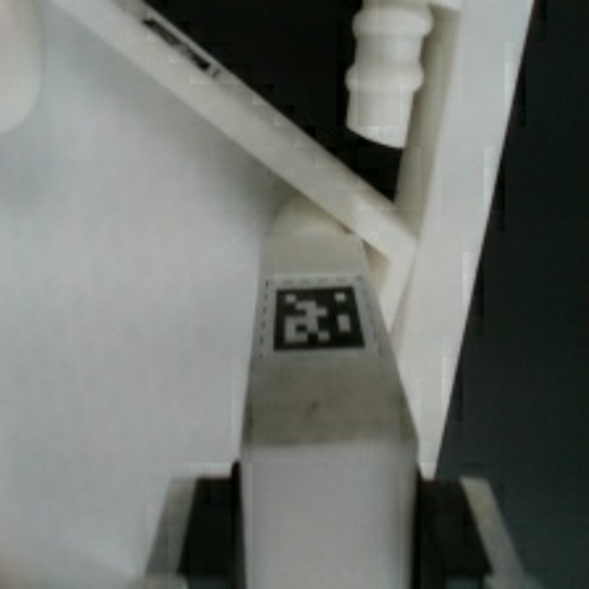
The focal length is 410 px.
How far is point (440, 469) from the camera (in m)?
0.182
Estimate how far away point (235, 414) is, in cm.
17.0
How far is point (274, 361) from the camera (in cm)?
8.0
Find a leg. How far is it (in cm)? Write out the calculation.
Position in the image: (327, 395)
Opposite edges: (248, 393), (403, 393)
Span in pixels = 403 − 248 = 155 px
Real span ≈ 2.7 cm
Distance = focal length × real span / span in pixels = 410 × 2.7 / 155 = 7.1 cm
